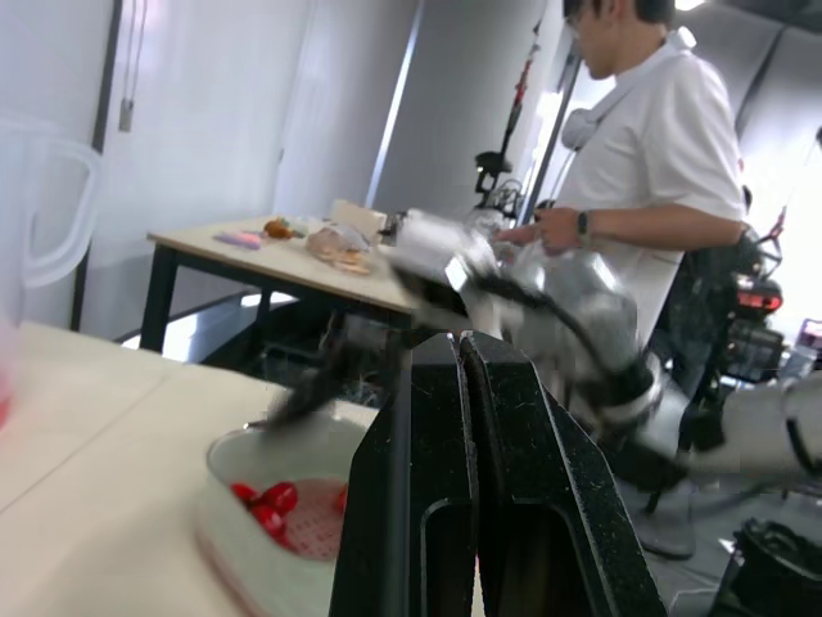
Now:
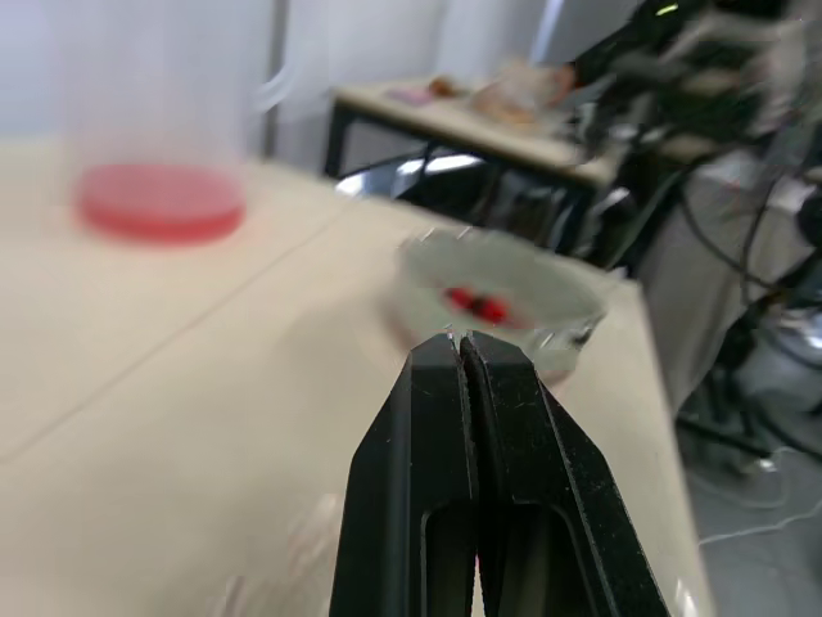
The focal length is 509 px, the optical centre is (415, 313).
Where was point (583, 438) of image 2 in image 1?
on the gripper
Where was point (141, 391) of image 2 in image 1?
out of view
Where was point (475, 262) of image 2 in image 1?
[307, 446]
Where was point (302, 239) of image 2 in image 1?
[92, 435]
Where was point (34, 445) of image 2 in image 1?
out of view
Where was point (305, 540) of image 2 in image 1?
out of view
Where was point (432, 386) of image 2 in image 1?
on the gripper
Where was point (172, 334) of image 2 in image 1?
out of view
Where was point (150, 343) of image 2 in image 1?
out of view
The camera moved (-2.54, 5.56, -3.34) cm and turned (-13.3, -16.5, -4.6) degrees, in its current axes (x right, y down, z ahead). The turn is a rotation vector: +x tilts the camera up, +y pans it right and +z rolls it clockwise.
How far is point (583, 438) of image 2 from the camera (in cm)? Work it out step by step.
In image 1: it moves with the camera, so can't triangulate
Estimated depth ~ 6.6 cm
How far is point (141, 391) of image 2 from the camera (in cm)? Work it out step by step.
In image 1: out of view, so can't triangulate
Estimated depth ~ 30.6 cm
